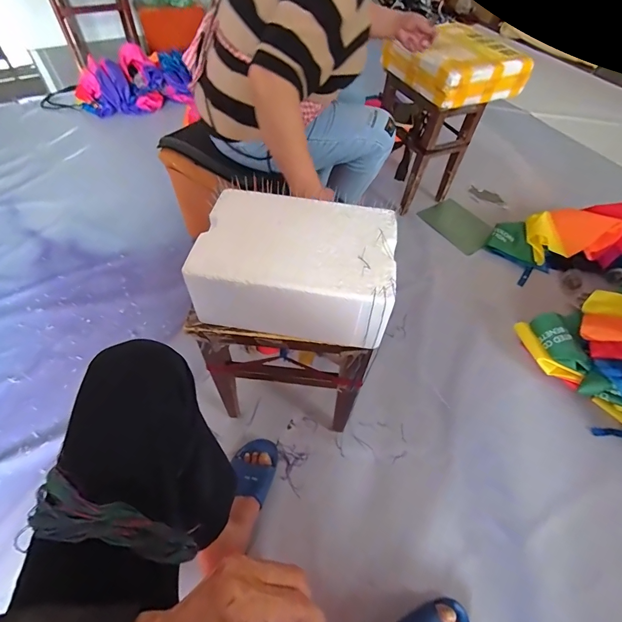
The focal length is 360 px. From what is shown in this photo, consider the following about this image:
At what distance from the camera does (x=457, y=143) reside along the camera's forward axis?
48.42 inches

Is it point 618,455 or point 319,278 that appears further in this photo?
point 618,455

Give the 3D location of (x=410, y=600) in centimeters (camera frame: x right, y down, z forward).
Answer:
(19.2, 55.8, 69.1)

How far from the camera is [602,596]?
75.5 centimetres

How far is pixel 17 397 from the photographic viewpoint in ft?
3.040

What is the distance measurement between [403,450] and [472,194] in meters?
1.123

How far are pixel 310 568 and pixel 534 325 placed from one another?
85.1 centimetres

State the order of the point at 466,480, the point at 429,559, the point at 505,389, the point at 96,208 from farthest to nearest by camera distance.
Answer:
the point at 96,208, the point at 505,389, the point at 466,480, the point at 429,559

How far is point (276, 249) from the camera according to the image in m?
0.516

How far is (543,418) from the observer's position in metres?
0.941

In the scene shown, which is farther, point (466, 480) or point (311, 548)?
point (466, 480)

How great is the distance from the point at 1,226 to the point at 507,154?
7.347 feet

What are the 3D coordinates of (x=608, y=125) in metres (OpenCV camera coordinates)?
(1.555, -0.972, 1.875)

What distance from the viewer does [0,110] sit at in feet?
5.752

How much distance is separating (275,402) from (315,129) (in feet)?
2.290

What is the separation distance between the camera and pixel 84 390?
0.412 m

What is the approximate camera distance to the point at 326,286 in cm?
48.7

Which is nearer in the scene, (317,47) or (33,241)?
(317,47)

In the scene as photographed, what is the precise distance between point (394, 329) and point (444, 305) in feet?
0.638

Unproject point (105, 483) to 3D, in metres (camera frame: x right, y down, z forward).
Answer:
(-0.212, 0.178, 0.369)

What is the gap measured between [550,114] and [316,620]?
8.328 ft

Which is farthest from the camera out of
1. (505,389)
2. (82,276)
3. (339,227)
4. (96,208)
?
(96,208)

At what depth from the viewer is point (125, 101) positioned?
174.4cm
